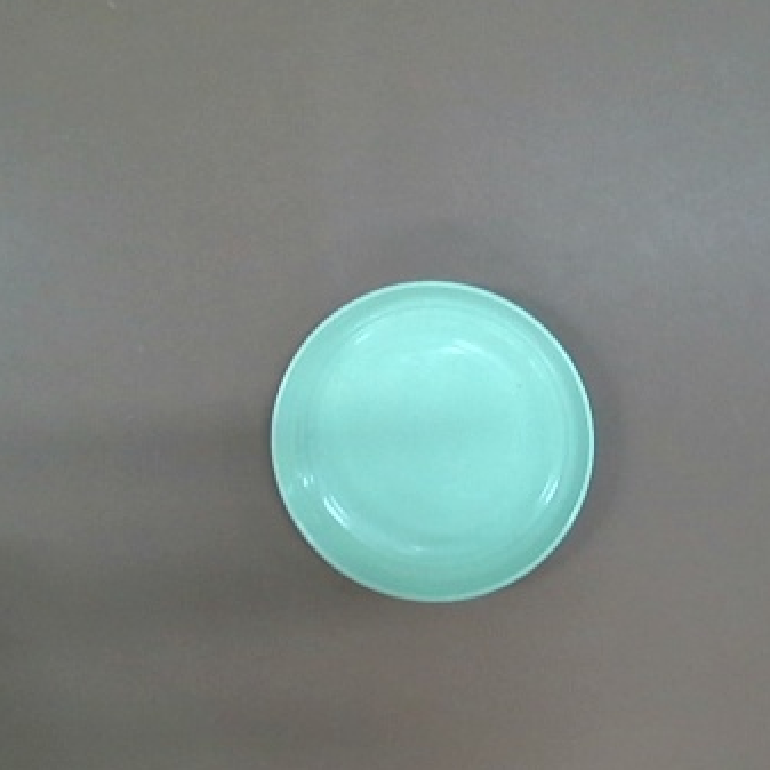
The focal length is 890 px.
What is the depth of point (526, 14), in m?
0.512
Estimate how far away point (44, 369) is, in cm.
56.4
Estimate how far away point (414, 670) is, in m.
0.601
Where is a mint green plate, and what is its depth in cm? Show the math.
Location: (430, 428)
Opposite edges: (273, 440), (592, 440)
Size in pixels = 592 - 273 = 319 px
True size ≈ 19.7 cm
Depth = focal length × true size / size in pixels = 890 × 19.7 / 319 = 55.0 cm
